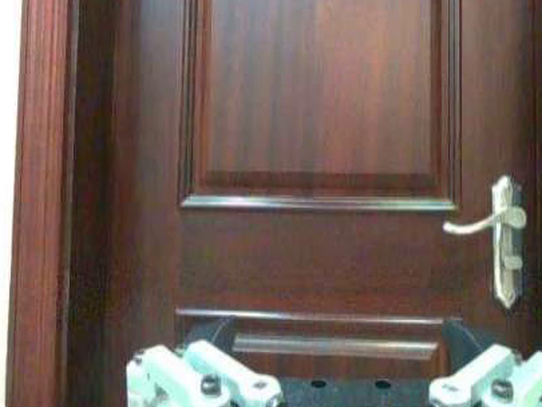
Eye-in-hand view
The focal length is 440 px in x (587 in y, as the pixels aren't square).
closer to viewer point 216,391 vs point 130,216	point 216,391
point 137,138 distance to camera (millimeters)	745
sensor-to-point 150,224 distance (millimeters)	737
